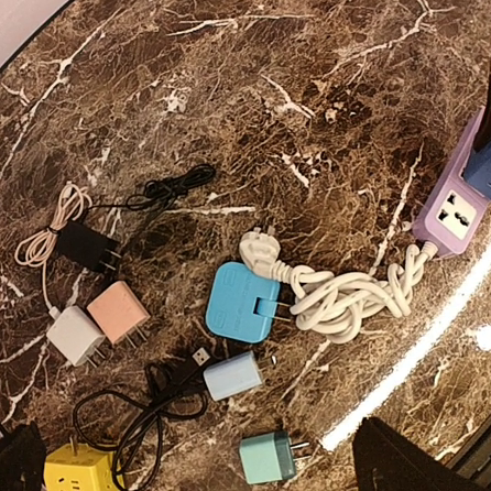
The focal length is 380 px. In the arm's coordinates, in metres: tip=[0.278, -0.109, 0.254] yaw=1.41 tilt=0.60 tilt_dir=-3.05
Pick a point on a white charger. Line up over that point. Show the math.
White charger: pixel (74, 334)
Where the gripper would land: (243, 356)
Offset right in the picture ≈ -0.155 m
Offset up in the picture ≈ 0.015 m
Picture right, in the arm's axes = (cos(yaw), sin(yaw)) = (cos(1.41), sin(1.41)) = (0.160, 0.987)
Picture up, in the arm's axes = (-sin(yaw), cos(yaw)) = (-0.987, 0.160)
Move = offset right × picture right + offset up × picture up = -0.155 × (0.160, 0.987) + 0.015 × (-0.987, 0.160) = (-0.040, -0.151) m
Target = tip + move = (0.278, -0.109) + (-0.040, -0.151) = (0.238, -0.260) m
Distance to move = √((-0.040)² + (-0.151)²) = 0.156 m
Lined up before the move (within 0.02 m)? 0.156 ≥ 0.02, so no
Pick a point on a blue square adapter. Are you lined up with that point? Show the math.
Blue square adapter: pixel (240, 313)
Where the gripper would land: (243, 356)
Offset right in the picture ≈ -0.003 m
Offset up in the picture ≈ 0.034 m
Picture right, in the arm's axes = (cos(yaw), sin(yaw)) = (cos(1.41), sin(1.41)) = (0.160, 0.987)
Picture up, in the arm's axes = (-sin(yaw), cos(yaw)) = (-0.987, 0.160)
Move = offset right × picture right + offset up × picture up = -0.003 × (0.160, 0.987) + 0.034 × (-0.987, 0.160) = (-0.034, 0.002) m
Target = tip + move = (0.278, -0.109) + (-0.034, 0.002) = (0.244, -0.107) m
Distance to move = √((-0.034)² + 0.002²) = 0.034 m
Lined up (within 0.02 m)? 0.034 ≥ 0.02, so no
